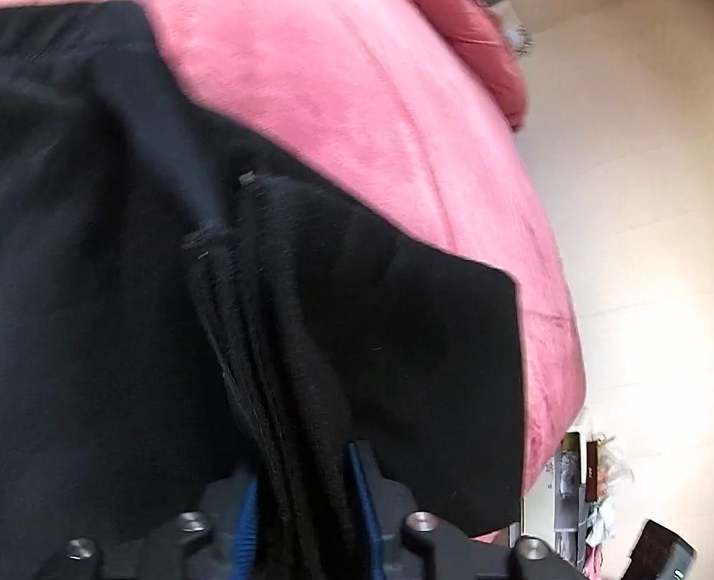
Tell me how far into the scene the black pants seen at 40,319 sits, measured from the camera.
It's 8.5 centimeters away.
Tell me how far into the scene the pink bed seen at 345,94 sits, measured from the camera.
It's 28.9 centimeters away.
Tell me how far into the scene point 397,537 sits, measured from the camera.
It's 6.9 centimeters away.
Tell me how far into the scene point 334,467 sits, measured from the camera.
It's 10.5 centimeters away.
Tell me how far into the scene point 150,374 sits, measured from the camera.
It's 10.9 centimeters away.
